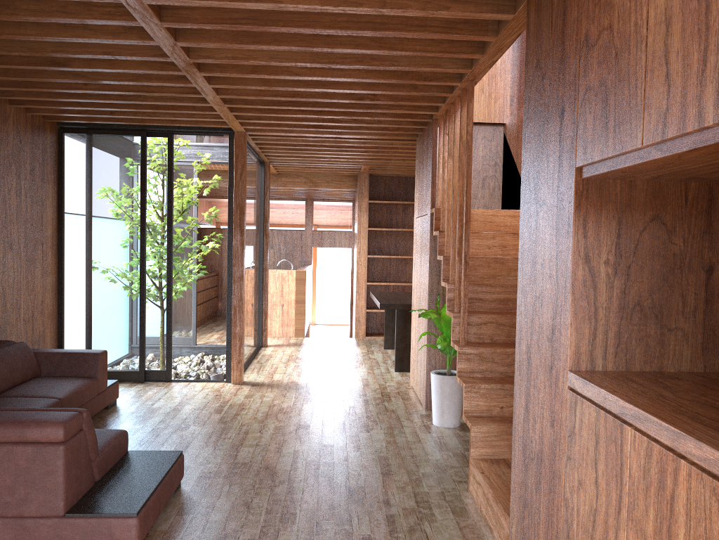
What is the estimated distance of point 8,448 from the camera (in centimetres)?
249

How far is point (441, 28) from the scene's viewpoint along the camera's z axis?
2926mm

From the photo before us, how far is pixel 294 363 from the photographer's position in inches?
266

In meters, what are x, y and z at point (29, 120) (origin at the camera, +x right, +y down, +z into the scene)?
(-2.74, -1.23, 5.02)

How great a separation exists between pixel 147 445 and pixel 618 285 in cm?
313

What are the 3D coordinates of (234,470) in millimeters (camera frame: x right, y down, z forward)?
(-768, 1121, 3545)

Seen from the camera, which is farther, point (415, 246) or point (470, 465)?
point (415, 246)

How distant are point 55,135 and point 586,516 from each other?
537 centimetres

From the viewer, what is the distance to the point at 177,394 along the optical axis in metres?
5.27

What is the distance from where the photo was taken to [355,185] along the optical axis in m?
9.03

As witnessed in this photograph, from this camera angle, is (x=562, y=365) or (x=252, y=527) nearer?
(x=562, y=365)

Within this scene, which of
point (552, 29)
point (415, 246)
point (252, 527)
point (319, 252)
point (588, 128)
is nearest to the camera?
point (588, 128)

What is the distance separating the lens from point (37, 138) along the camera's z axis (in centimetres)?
517

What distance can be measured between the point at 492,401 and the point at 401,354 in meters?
2.92

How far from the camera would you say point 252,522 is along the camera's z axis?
290 centimetres

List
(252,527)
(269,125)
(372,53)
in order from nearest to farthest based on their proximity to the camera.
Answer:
(252,527) < (372,53) < (269,125)

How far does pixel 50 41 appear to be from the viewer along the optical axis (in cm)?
336

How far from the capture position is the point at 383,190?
9.00 metres

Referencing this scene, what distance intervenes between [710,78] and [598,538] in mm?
1228

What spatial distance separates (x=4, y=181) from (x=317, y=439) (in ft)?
9.93

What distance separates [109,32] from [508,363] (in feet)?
9.25

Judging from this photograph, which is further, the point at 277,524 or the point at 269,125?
the point at 269,125

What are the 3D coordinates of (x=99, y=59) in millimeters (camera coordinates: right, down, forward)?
(-1585, -1254, 3650)
